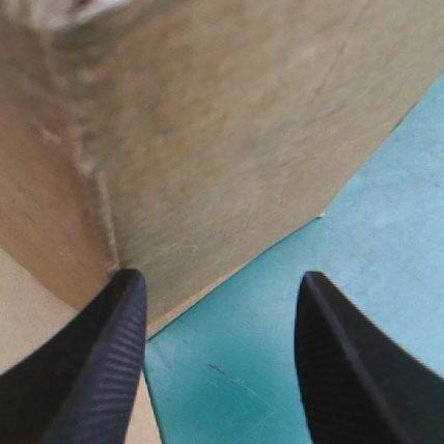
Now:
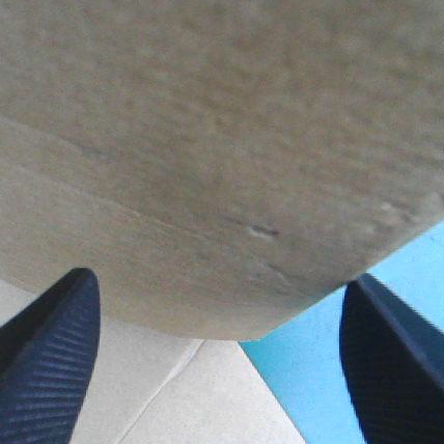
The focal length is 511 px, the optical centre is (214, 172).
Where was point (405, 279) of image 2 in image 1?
[412, 222]
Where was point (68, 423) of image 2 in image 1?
on the gripper
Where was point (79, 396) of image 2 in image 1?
on the gripper
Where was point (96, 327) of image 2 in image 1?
on the gripper
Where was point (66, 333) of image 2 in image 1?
on the gripper
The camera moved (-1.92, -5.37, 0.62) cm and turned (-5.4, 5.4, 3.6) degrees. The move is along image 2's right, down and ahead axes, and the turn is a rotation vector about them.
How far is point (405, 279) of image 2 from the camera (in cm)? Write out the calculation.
Match in image 1: (412, 222)
Lens distortion: small
Corrected for the turn = (412, 222) rotated by (5.4, -5.4, -3.6) degrees = (359, 162)
Disparity in y = 162 - 279 = -117 px
Pixels from centre = 162 - 172 = -10 px
Depth = (focal length · move down - pixels from centre · move ahead) / disparity = (511 · (-5.37) - (-10) · 0.62) / (-117) = (-2744.07 - (-6.2)) / (-117) = -2737.87 / (-117) = 23.4 cm
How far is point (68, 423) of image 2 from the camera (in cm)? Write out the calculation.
Match in image 1: it moves with the camera, so can't triangulate
Depth by eye ≈ 10.3 cm
